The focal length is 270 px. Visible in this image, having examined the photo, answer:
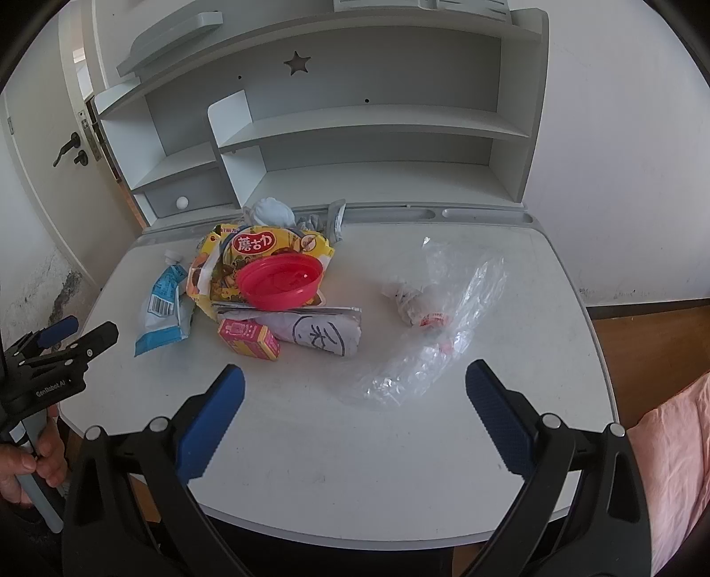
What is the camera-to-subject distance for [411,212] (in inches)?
15.31

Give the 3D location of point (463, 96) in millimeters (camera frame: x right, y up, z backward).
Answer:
(198, 362, -380)

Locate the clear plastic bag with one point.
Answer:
[439, 332]

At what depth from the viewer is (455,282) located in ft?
0.973

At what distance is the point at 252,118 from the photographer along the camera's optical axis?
1.427 ft

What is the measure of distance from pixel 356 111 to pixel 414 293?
334mm

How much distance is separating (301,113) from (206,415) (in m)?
0.503

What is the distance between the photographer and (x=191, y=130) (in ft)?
1.446

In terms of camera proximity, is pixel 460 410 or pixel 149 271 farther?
pixel 149 271

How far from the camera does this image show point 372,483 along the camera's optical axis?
0.180 metres

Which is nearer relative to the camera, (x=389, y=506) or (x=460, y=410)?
(x=389, y=506)

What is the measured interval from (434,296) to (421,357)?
60mm

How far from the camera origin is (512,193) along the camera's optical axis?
0.399 m

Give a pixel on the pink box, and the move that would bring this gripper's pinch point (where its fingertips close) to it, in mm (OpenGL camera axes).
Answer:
(249,339), offset (-99, -6, -101)

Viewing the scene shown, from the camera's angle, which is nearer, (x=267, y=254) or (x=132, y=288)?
(x=267, y=254)

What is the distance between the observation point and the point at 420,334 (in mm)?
252

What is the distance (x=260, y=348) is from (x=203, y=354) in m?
0.090

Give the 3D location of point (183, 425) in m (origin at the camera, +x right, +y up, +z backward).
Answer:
(-0.053, -0.041, -0.064)

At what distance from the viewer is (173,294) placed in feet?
0.884
